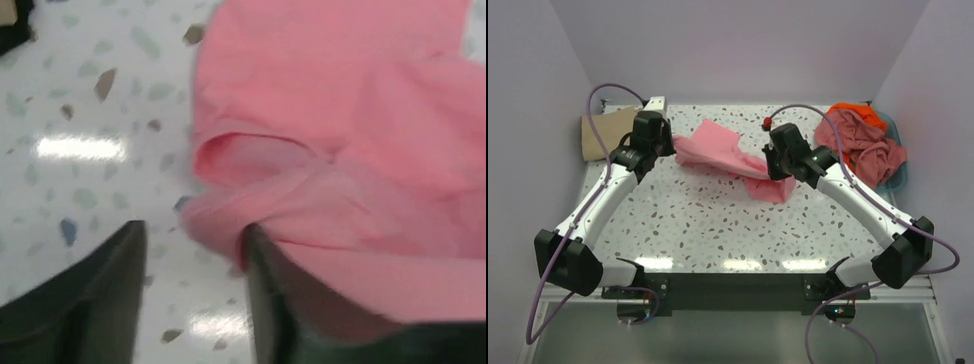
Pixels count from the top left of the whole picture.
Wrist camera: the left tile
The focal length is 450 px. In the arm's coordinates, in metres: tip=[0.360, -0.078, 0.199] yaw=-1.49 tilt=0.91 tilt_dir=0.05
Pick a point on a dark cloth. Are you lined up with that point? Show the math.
Dark cloth: pixel (20, 7)
Going straight down, the gripper lands at: (192, 205)
Error right in the image ≈ -0.132 m
Error up in the image ≈ 0.147 m
Image right, in the arm's axes = (cos(yaw), sin(yaw)) = (cos(-1.49), sin(-1.49)) = (0.081, -0.997)
Image up, in the arm's axes = (-sin(yaw), cos(yaw)) = (0.997, 0.081)
Move = error right × image right + error up × image up = -0.132 × (0.081, -0.997) + 0.147 × (0.997, 0.081) = (0.136, 0.144) m
New position = tip + move = (0.360, -0.078) + (0.136, 0.144) = (0.496, 0.066) m
Length of the move = √(0.136² + 0.144²) = 0.198 m
Lined up (within 0.02 m)? 0.198 ≥ 0.02, so no
